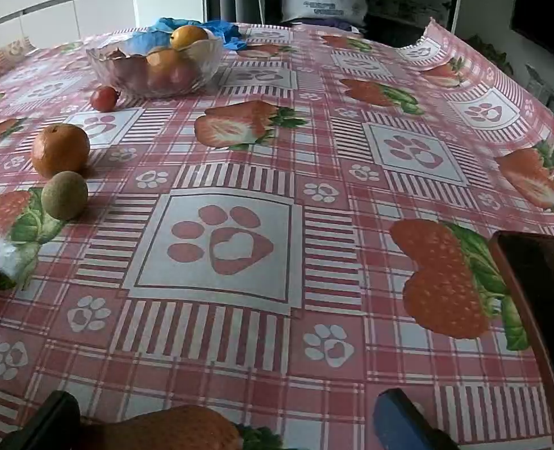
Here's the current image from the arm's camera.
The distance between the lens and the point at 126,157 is 21 cm.
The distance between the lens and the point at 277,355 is 12 cm.
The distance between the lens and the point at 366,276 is 15 cm.
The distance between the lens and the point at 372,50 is 52 cm.
